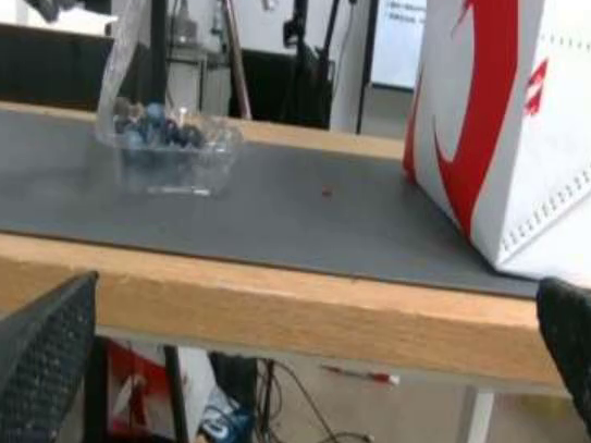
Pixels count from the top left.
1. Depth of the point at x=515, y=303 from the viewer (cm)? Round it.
28 centimetres
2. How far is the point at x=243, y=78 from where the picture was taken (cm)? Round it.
280 centimetres
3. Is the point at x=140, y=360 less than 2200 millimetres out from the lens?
yes
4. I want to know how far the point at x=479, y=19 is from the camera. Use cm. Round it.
35 centimetres
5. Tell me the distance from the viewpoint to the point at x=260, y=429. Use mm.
1590 millimetres
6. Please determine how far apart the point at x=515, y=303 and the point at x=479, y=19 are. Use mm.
144 millimetres
